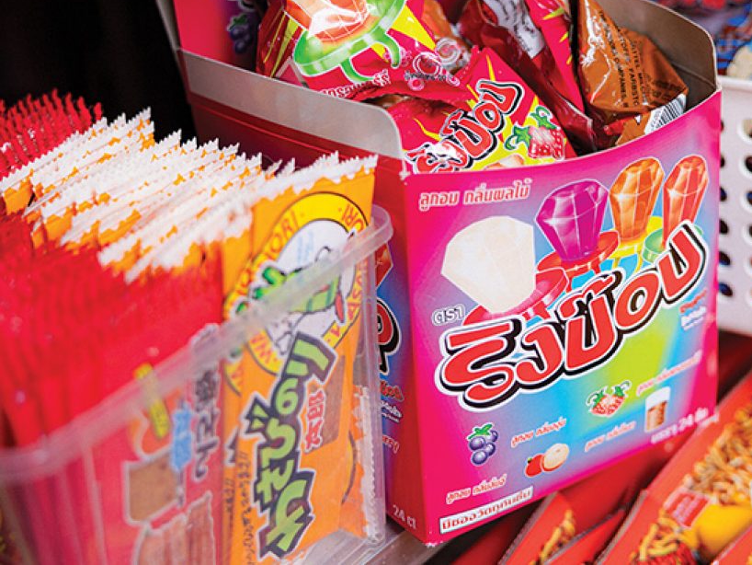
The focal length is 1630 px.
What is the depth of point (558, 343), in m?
0.537
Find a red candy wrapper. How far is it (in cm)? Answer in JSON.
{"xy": [517, 16], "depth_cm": 59.7}
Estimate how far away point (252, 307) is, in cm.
46.8
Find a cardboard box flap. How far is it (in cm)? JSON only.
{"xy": [279, 96], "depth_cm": 53.3}
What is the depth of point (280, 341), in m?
0.479
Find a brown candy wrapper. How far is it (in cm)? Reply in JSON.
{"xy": [620, 74], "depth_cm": 58.4}
